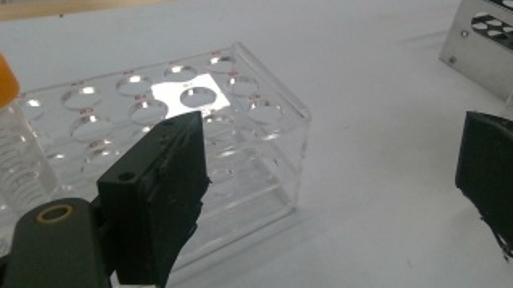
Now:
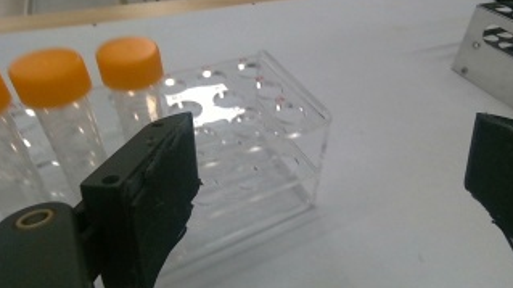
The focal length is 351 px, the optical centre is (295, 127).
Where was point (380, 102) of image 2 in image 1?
[366, 94]
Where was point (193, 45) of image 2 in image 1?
[169, 37]
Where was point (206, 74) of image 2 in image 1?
[175, 70]
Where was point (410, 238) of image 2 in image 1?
[398, 241]
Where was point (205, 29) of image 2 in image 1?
[181, 20]
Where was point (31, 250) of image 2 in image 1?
on the gripper
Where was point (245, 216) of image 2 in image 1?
[221, 222]
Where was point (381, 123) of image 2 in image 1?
[367, 117]
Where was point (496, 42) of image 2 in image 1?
[485, 30]
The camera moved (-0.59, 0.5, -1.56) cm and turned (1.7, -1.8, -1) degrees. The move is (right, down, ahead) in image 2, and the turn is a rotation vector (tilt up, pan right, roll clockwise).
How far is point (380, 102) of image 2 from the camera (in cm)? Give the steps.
Same point in image 1: (366, 94)
Lens distortion: small
Without the rotation = (366, 94) rotated by (-1.7, 1.8, 1) degrees = (378, 106)
Parallax in y = 106 - 102 = 4 px, too small to triangulate
Depth ~ 32.7 cm
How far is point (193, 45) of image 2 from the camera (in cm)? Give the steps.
Same point in image 1: (169, 37)
Lens distortion: small
Without the rotation = (169, 37) rotated by (-1.7, 1.8, 1) degrees = (184, 47)
Parallax in x = 184 - 193 = -9 px, too small to triangulate
Depth ~ 37.7 cm
